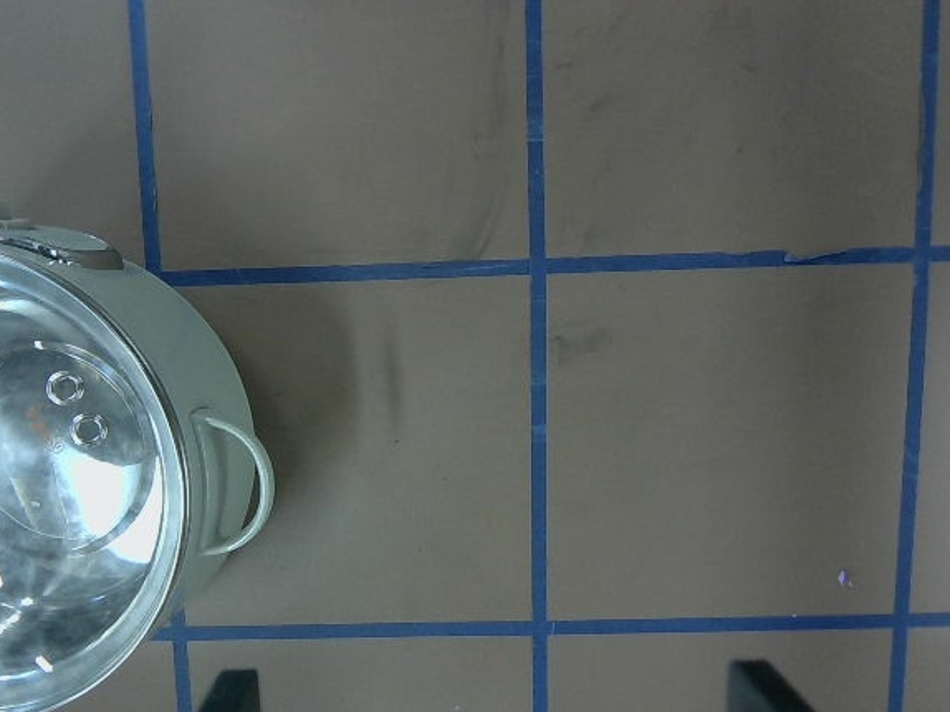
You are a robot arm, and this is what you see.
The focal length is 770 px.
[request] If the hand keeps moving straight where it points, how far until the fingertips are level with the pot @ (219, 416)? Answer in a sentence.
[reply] The gripper's remaining advance to be level with the pot @ (219, 416) is 229mm.
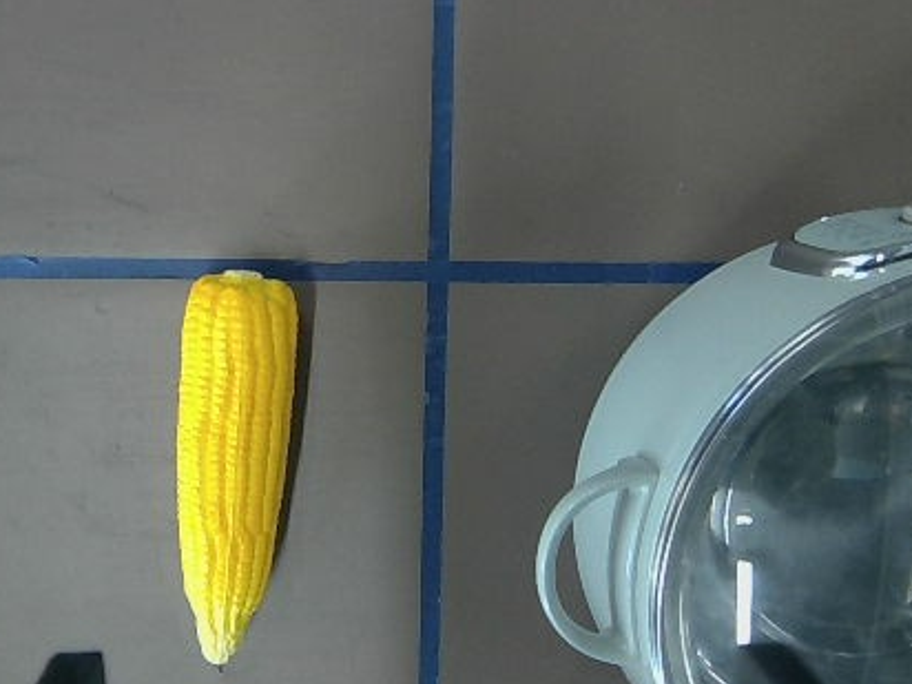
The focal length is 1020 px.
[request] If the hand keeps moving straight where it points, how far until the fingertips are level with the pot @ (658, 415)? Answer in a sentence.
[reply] The gripper's remaining advance to be level with the pot @ (658, 415) is 230mm.
